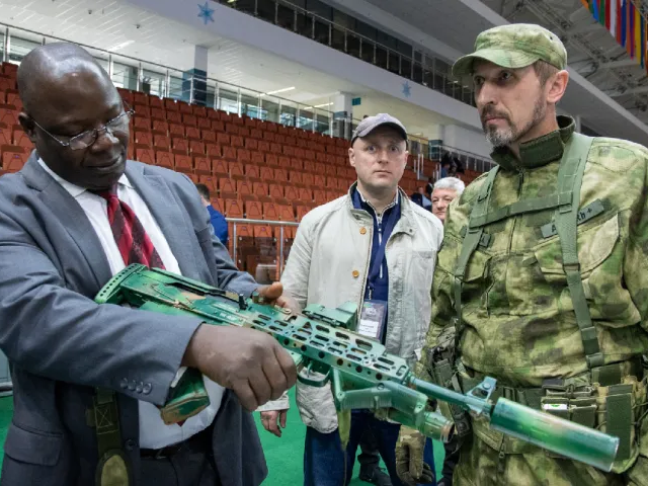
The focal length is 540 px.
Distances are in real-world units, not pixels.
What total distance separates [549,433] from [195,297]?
0.65 meters

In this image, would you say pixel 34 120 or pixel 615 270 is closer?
pixel 34 120

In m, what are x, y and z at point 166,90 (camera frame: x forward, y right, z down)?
(10.98, -3.22, -3.11)

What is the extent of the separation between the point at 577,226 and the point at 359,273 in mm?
979

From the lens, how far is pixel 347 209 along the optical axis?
2.33 meters

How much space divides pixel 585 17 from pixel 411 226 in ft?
51.9

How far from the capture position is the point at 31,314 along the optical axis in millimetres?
877

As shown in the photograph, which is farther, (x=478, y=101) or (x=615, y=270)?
(x=478, y=101)

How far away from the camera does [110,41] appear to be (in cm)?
1284

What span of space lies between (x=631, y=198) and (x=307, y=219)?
1.33 metres

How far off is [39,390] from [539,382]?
3.72 ft

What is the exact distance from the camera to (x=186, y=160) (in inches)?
368

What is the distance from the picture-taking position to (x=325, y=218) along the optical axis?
2330 mm

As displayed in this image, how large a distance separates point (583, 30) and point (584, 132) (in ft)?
20.7

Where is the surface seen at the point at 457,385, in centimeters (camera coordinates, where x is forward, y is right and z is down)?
(154, 38, 41)

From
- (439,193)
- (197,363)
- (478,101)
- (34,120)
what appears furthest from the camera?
(439,193)

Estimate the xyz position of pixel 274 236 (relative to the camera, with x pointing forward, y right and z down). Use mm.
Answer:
(5978, -547, -73)

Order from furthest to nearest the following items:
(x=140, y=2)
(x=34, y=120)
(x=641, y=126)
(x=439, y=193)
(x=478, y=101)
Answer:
(x=641, y=126) → (x=140, y=2) → (x=439, y=193) → (x=478, y=101) → (x=34, y=120)

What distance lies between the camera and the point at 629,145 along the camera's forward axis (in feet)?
4.62

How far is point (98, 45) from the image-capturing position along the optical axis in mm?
13231

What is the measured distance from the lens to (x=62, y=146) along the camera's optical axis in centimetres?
106

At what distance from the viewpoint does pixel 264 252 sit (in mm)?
5962
